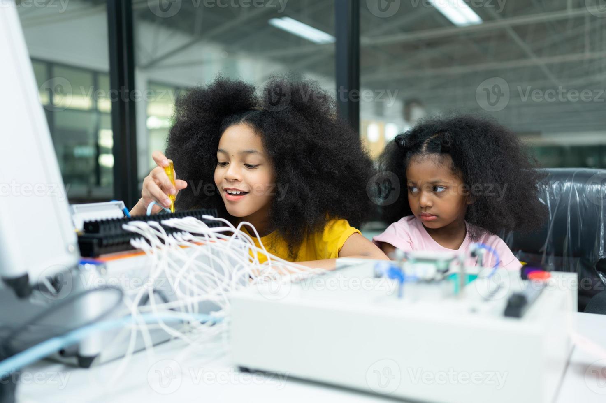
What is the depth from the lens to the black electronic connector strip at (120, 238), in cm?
60.4
